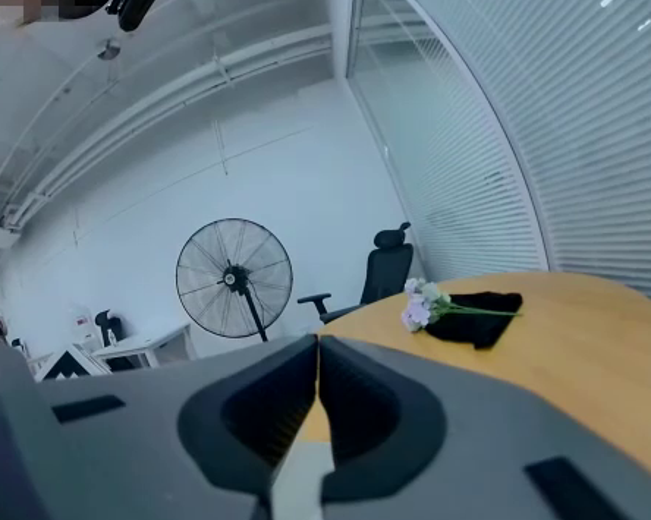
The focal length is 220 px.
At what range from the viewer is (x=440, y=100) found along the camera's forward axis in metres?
0.725

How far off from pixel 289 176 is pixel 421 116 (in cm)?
123.1

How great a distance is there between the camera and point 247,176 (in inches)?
73.21

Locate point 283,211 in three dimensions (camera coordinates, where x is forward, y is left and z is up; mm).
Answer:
(1867, 365, 417)

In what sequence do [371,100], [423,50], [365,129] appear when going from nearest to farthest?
1. [423,50]
2. [371,100]
3. [365,129]

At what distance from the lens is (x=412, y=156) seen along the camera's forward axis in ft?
3.927

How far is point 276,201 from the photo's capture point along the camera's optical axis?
1.863 m

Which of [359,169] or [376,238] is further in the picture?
[359,169]

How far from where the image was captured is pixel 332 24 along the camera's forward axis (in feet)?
3.889

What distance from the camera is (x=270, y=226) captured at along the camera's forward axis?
1.882 metres

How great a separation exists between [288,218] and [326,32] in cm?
167.0

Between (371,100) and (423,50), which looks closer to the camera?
(423,50)

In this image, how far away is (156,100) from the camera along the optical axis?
132.4cm

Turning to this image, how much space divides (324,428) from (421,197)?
52.30 inches

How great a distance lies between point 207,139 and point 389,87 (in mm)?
1783

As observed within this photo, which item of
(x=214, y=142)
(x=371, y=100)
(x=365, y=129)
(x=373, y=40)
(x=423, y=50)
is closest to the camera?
(x=423, y=50)

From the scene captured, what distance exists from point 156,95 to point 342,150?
1757mm

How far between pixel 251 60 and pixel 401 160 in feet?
5.035

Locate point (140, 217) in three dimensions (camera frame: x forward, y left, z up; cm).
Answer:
(191.6, 198.8, 39.4)

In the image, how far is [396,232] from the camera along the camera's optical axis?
1400mm

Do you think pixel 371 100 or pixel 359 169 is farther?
pixel 359 169

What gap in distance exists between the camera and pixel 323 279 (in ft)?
6.219

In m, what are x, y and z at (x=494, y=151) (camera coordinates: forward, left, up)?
(0.594, -0.591, 0.354)
